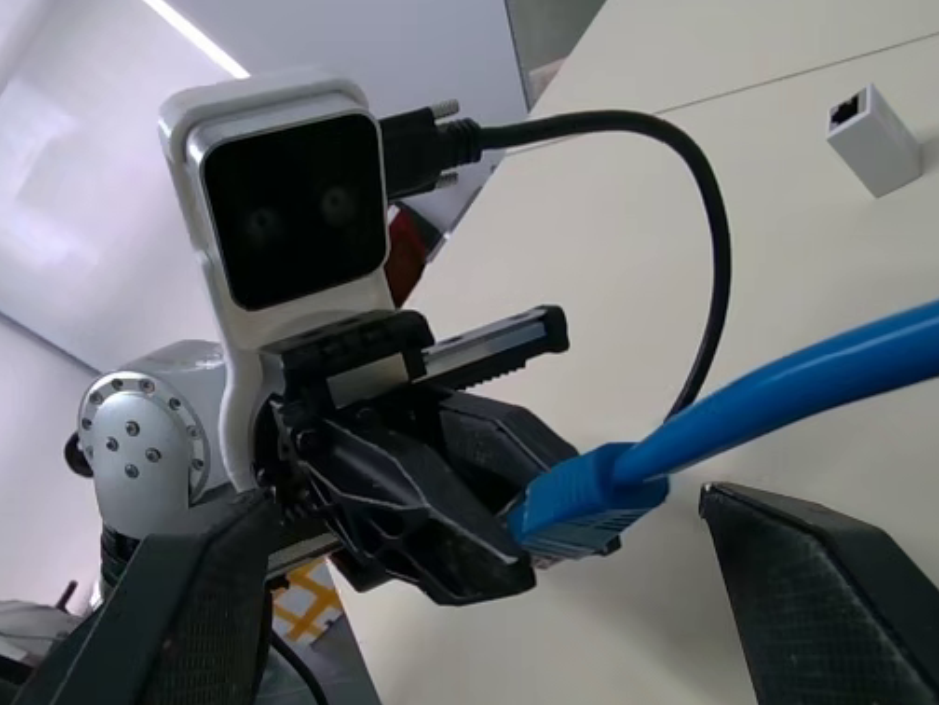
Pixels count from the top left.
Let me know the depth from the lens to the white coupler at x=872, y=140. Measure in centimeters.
Maybe 25.6 cm.
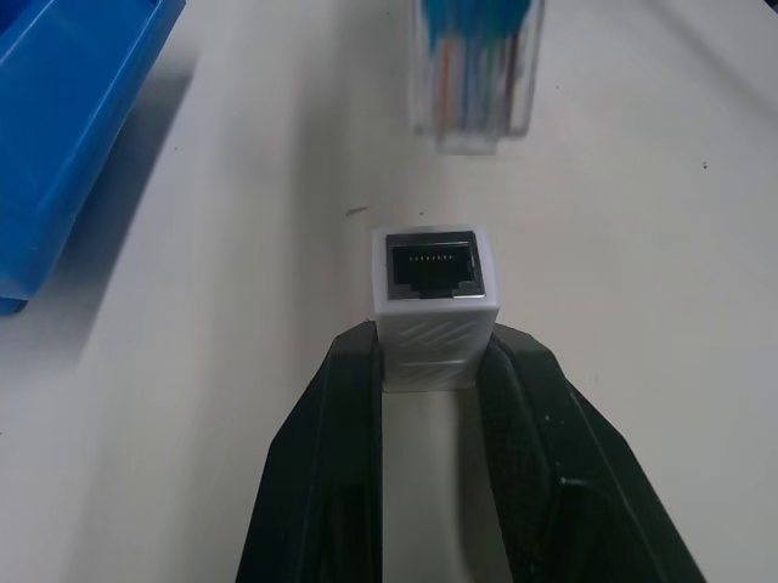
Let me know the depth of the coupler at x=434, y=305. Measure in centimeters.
Maybe 7.9 cm.
